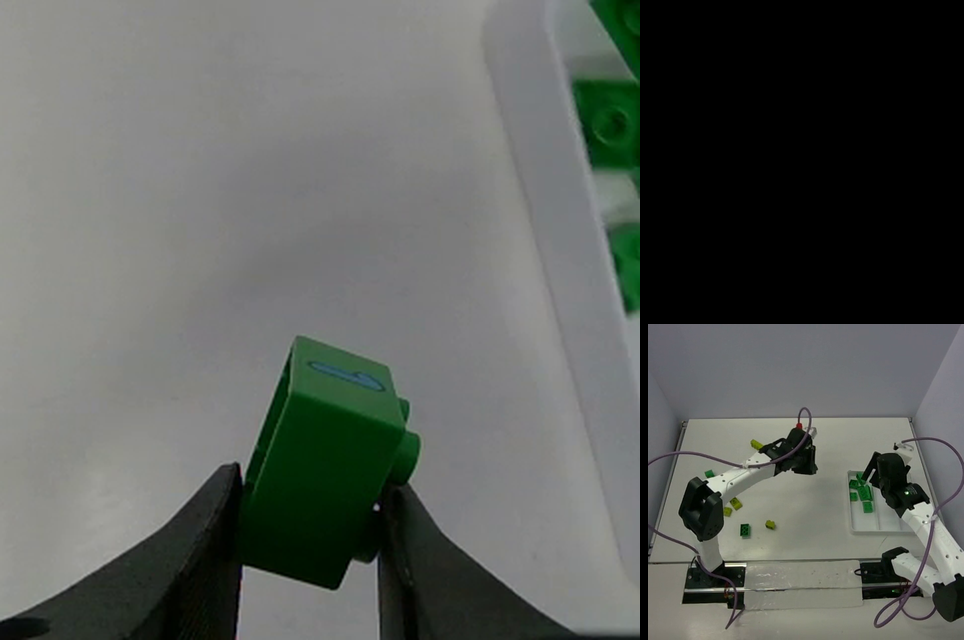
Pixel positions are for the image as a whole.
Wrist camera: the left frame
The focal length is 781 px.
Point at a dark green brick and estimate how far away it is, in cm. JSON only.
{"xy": [331, 438], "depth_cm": 11.4}
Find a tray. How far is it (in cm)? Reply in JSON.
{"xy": [579, 331], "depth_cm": 30.5}
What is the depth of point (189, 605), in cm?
8.7
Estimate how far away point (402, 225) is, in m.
0.286
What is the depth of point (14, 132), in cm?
24.0
